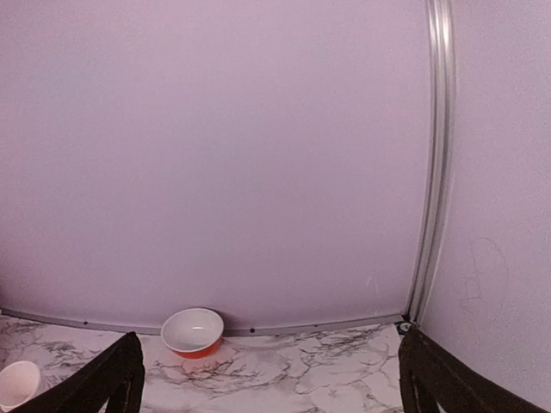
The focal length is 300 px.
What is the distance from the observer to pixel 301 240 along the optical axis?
508mm

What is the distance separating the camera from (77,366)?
0.449 meters

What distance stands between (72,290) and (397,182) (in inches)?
28.00

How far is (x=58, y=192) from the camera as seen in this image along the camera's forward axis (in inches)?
18.93

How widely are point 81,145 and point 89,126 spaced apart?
0.040m

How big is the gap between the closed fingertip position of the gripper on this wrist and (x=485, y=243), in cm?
39.8

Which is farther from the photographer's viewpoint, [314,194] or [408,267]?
[408,267]

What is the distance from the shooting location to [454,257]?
433mm

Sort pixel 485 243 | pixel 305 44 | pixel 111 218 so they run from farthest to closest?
pixel 111 218 → pixel 305 44 → pixel 485 243

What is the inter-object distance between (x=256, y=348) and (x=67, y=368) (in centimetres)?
39.4

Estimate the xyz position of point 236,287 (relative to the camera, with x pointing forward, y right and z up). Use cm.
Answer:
(54.3, -6.0, -15.7)

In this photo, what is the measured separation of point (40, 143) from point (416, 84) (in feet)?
2.234

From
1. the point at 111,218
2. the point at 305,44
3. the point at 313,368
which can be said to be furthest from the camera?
the point at 111,218

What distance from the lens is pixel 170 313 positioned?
0.570 meters

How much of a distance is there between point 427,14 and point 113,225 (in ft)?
2.183

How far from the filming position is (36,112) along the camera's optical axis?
16.79 inches

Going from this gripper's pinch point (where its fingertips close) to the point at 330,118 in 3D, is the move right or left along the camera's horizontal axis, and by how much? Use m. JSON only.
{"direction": "right", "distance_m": 0.093}

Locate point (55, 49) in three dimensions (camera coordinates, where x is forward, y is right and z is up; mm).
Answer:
(388, -383, 278)

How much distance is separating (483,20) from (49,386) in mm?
937

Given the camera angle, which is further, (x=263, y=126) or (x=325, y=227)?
(x=325, y=227)

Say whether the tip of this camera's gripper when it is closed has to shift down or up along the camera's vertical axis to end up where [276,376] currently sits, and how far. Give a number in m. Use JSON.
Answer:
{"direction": "down", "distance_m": 0.240}

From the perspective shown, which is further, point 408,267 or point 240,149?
point 408,267

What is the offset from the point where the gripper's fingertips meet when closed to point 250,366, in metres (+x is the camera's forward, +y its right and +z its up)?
(0.379, -0.032, -0.234)

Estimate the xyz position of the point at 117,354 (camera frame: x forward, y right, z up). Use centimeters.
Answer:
(7.7, -4.7, -4.7)

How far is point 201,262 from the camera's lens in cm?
52.5

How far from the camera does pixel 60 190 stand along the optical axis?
48.0 cm

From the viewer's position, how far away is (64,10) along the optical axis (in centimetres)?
36.4
